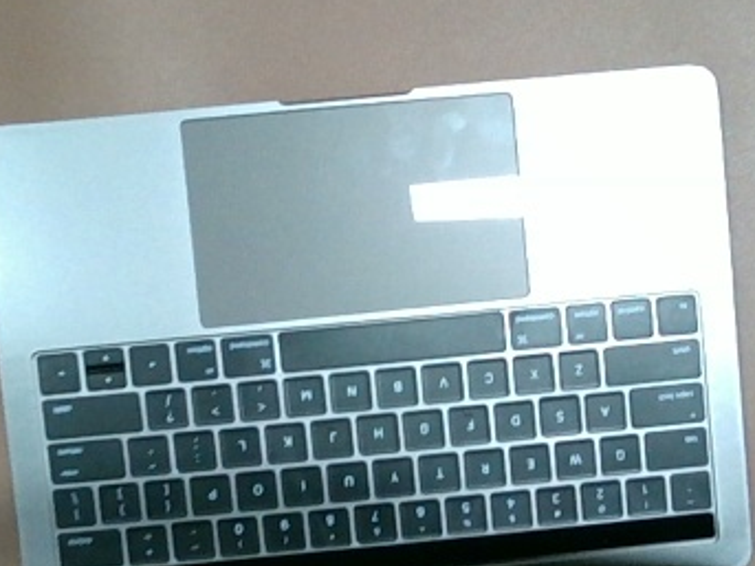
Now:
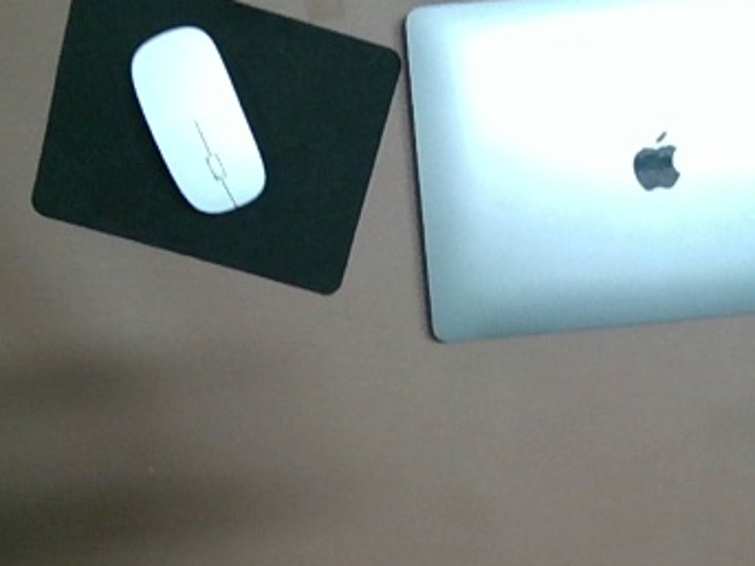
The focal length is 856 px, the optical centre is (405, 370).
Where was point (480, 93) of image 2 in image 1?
[96, 252]
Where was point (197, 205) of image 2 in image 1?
out of view
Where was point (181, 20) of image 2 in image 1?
out of view
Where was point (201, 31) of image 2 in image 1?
out of view
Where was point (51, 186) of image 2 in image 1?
out of view
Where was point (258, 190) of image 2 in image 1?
out of view
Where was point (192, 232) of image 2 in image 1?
out of view
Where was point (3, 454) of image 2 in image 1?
out of view
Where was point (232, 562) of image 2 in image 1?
out of view
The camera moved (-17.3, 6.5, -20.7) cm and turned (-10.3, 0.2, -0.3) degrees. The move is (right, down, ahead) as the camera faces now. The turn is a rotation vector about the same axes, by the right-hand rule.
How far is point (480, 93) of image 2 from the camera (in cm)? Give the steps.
In image 1: (96, 252)
Lens distortion: small
With the camera's turn undone = (96, 252) rotated by (10.3, -0.2, 0.3) degrees = (80, 87)
Shift in x = 80 - 480 = -400 px
Pixels from centre = 80 - 405 = -325 px
Depth = (focal length * move right - pixels from centre * move ahead) / shift = (856 * (-17.3) - (-325) * (-20.7)) / (-400) = (-14808.8 - 6727.5) / (-400) = -21536.3 / (-400) = 53.8 cm
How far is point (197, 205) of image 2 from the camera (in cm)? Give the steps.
In image 1: out of view, so can't triangulate
Depth by eye: about 54.0 cm
